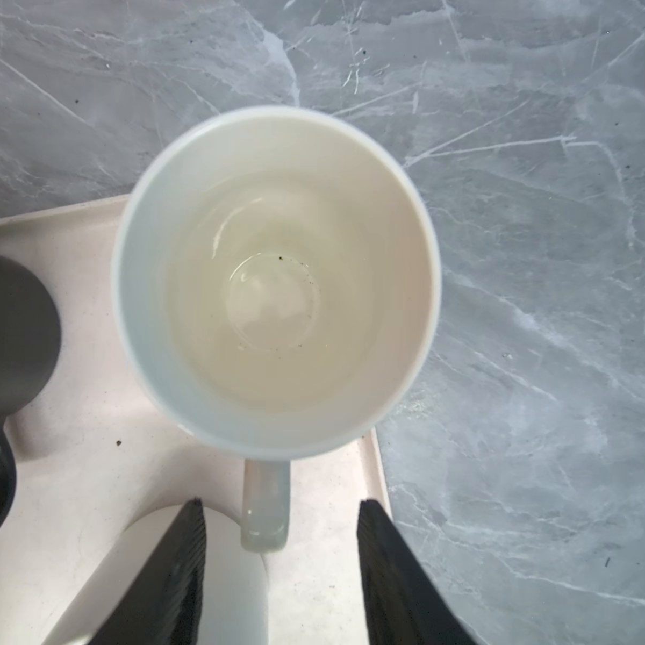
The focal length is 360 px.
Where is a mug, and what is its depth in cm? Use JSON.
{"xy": [276, 267], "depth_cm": 19.1}
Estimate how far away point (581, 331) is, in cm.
20.4
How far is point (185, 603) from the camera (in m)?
0.08
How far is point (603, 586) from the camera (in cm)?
20.1
